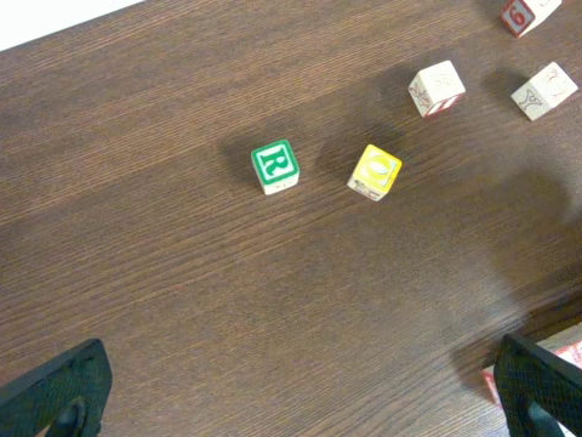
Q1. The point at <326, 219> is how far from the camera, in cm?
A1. 32.5 cm.

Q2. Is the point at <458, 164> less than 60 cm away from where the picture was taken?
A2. Yes.

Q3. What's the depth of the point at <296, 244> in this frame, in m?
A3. 0.321 m.

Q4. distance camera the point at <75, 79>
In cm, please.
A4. 34.2 cm.

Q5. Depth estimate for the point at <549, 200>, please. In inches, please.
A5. 13.1 in.

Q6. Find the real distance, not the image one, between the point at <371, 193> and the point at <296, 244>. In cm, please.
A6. 7.3 cm.

